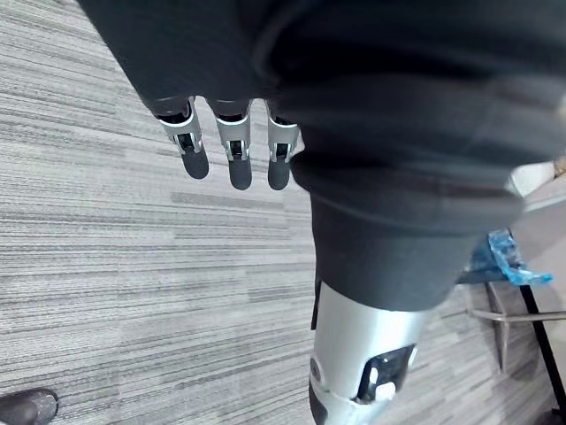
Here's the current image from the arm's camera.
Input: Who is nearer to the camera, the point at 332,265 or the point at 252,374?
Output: The point at 332,265.
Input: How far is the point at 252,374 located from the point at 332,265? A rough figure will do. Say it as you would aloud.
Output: Sixty-four centimetres.
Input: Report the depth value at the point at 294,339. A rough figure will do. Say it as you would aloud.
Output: Sixty-seven centimetres.
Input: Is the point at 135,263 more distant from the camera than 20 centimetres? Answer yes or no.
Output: Yes.
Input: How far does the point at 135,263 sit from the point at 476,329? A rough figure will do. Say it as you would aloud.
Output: One hundred thirty-six centimetres.
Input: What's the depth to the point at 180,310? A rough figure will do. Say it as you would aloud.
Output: Fifty-six centimetres.
